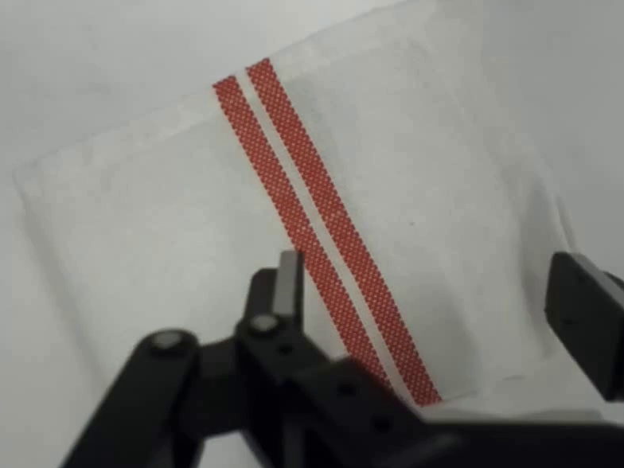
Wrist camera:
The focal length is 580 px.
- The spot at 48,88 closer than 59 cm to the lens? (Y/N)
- Y
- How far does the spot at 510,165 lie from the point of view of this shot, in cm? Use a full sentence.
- The z-distance from the camera to the spot at 510,165 is 22.1 cm.
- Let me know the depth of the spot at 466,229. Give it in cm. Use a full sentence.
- The depth of the spot at 466,229 is 22.1 cm.
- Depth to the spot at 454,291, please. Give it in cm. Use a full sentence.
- In camera coordinates, the spot at 454,291 has a depth of 22.3 cm.
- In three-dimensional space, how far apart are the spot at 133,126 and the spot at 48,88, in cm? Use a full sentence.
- Measured in 3D, the distance from the spot at 133,126 to the spot at 48,88 is 5.1 cm.
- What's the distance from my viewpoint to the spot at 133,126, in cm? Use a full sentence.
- The estimated depth of the spot at 133,126 from the camera is 23.3 cm.
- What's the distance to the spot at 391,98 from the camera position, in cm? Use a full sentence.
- Looking through the camera, the spot at 391,98 is about 22.0 cm away.
